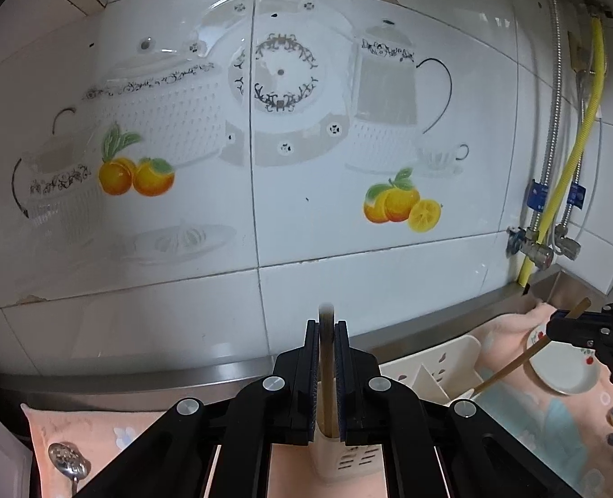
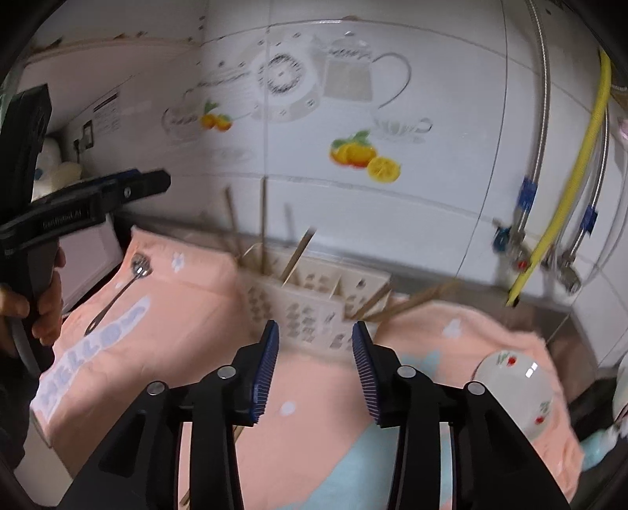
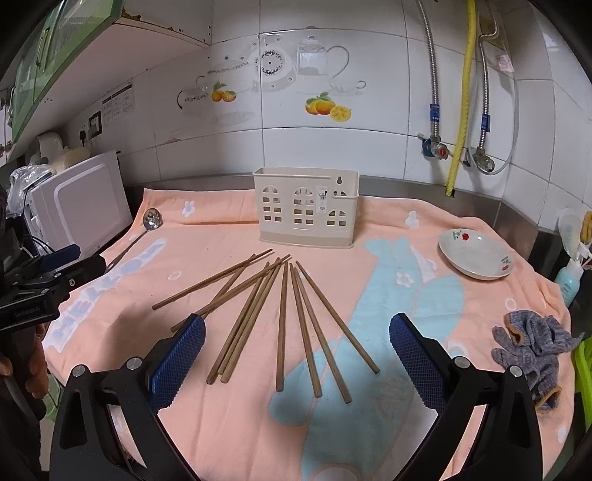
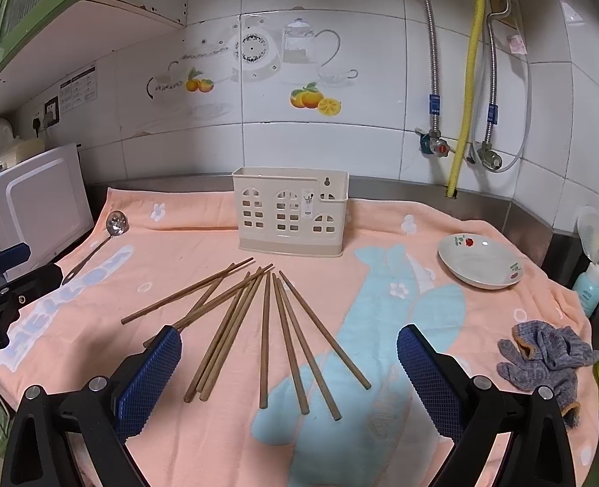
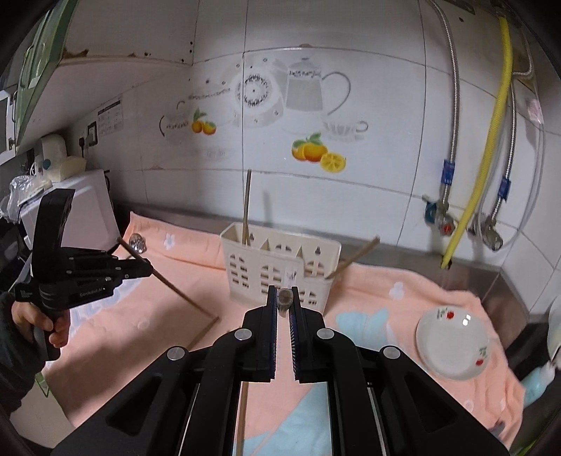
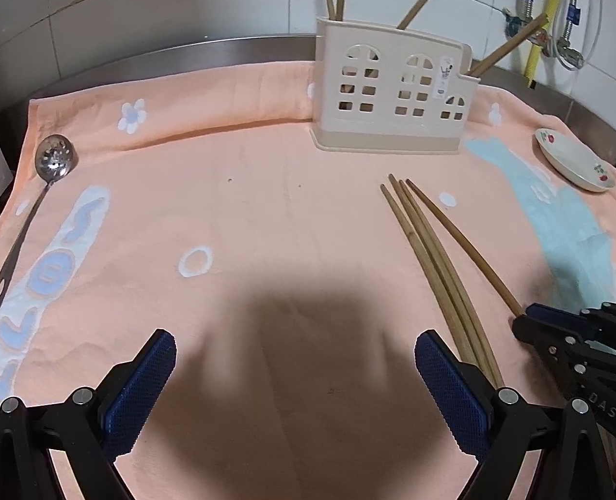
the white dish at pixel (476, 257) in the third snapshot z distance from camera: 0.378m.
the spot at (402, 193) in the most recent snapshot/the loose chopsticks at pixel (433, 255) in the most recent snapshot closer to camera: The loose chopsticks at pixel (433, 255) in the most recent snapshot.
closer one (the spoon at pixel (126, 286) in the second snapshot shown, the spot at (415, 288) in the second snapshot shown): The spot at (415, 288) in the second snapshot shown.
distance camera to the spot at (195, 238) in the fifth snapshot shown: 0.493m.
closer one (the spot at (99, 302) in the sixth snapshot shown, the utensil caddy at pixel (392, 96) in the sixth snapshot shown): The spot at (99, 302) in the sixth snapshot shown.
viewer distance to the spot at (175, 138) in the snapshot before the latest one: 0.421m.
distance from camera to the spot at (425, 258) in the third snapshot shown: 0.402m.
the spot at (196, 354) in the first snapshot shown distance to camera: 0.261m.
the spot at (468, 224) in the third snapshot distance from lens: 0.430m.
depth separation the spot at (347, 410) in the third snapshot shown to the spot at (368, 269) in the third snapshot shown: 0.199m.
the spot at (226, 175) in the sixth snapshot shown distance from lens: 0.272m.
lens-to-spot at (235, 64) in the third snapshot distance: 0.379m.
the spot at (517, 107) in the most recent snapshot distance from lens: 0.393m.
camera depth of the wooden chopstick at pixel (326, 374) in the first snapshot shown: 0.117m.
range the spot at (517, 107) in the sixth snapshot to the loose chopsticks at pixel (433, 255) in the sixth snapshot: 0.426m.
